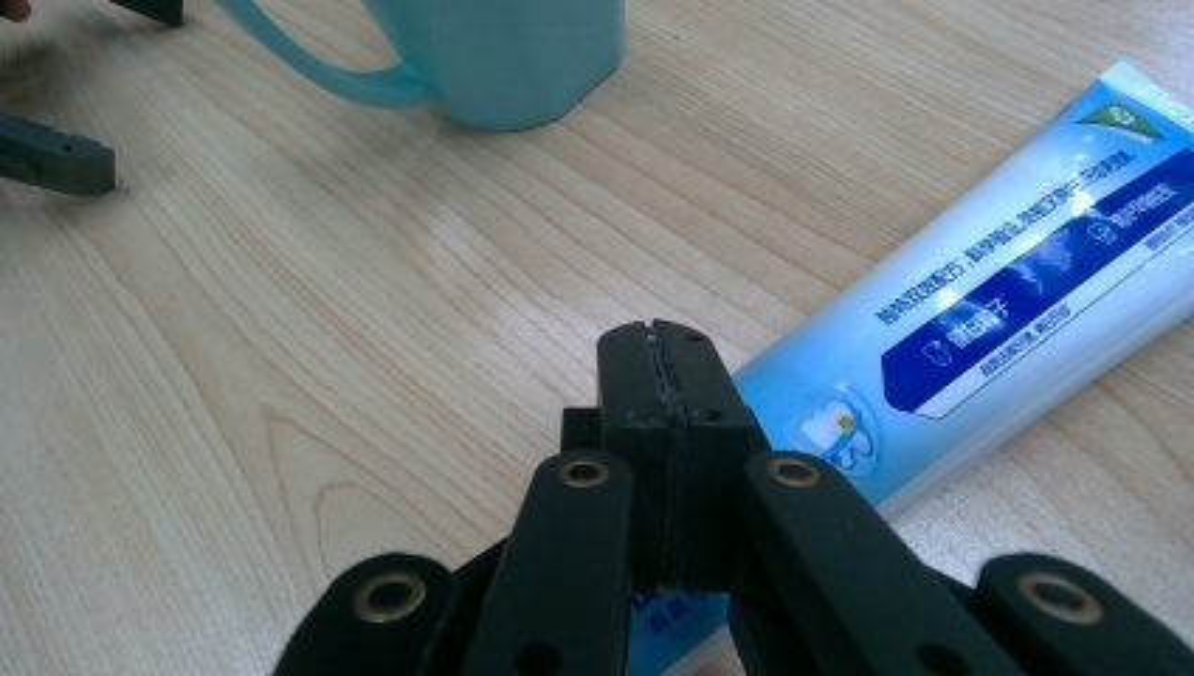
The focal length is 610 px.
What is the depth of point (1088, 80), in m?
0.17
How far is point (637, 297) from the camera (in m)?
0.16
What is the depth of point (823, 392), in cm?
10.8
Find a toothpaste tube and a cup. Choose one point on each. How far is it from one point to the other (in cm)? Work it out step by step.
Toothpaste tube: at (1037, 283), depth ~ 11.8 cm
Cup: at (502, 60), depth ~ 16.9 cm
Gap in the image plane ~ 13.0 cm
Depth gap = 16.9 - 11.8 = 5.1 cm
Straight-line distance = sqrt(gap in the image plane**2 + depth gap**2) = sqrt(13.0**2 + 5.1**2) = 14.0 cm
